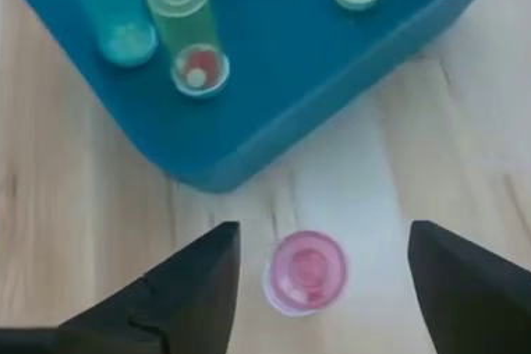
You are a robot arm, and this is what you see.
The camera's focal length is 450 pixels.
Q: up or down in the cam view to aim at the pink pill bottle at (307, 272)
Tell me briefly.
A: Down, as the camera sees it.
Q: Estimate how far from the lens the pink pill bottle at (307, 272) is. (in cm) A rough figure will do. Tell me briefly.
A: The pink pill bottle at (307, 272) sits about 13 cm away.
